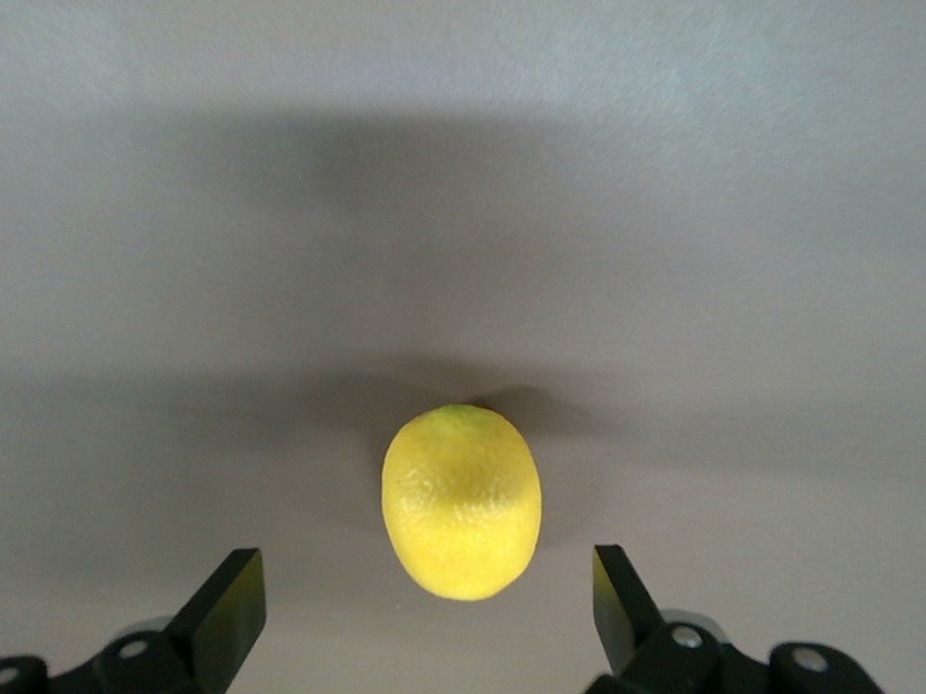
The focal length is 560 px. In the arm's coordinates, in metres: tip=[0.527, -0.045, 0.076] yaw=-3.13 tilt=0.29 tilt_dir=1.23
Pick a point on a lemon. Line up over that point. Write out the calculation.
Lemon: pixel (460, 483)
Going straight down, the gripper lands at: (443, 489)
Error right in the picture ~ 0.006 m
Error up in the picture ~ 0.002 m
Picture right, in the arm's axes = (cos(yaw), sin(yaw)) = (cos(-3.13), sin(-3.13)) = (-1.000, -0.012)
Picture up, in the arm's axes = (-sin(yaw), cos(yaw)) = (0.012, -1.000)
Move = error right * picture right + error up * picture up = 0.006 * (-1.000, -0.012) + 0.002 * (0.012, -1.000) = (-0.006, -0.002) m
Target = tip + move = (0.527, -0.045) + (-0.006, -0.002) = (0.521, -0.047) m
Length of the move = sqrt((-0.006)**2 + (-0.002)**2) = 0.006 m
Already lined up (within 0.02 m)? 0.006 < 0.02, so yes
